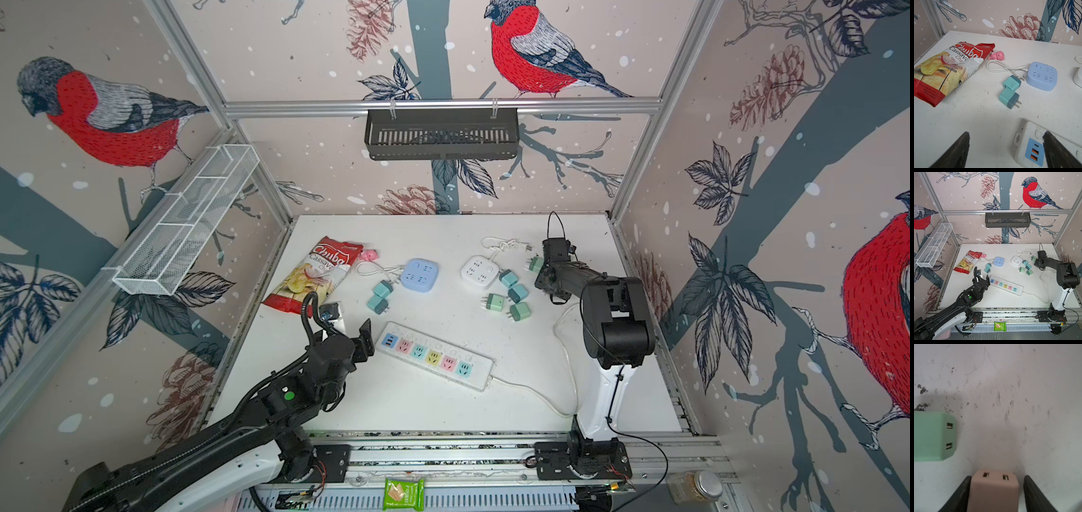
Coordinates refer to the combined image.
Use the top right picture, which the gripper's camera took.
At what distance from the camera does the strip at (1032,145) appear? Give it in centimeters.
about 18.8 cm
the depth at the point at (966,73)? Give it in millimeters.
about 302 mm
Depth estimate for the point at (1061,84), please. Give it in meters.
about 0.321 m
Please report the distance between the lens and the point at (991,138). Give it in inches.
about 8.8 in
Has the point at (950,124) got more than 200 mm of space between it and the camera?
yes
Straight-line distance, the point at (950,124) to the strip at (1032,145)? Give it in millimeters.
about 194 mm
